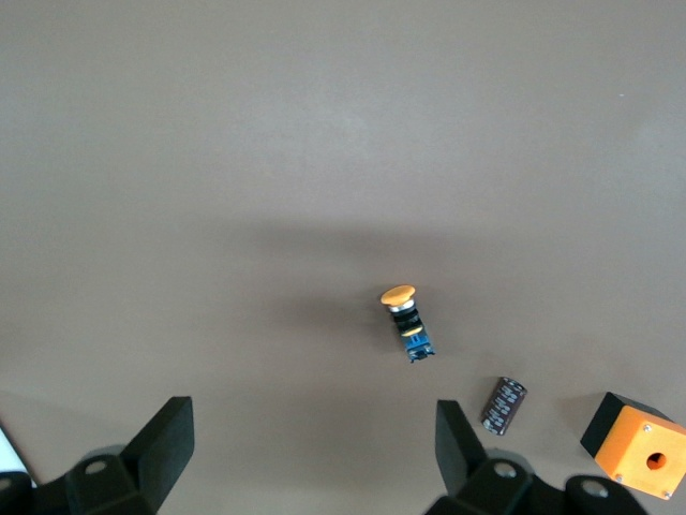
The estimated depth of the black cylinder at (503, 403) from the camera is nineteen inches.
The estimated depth of the orange box at (636, 458) from the camera is seventeen inches.
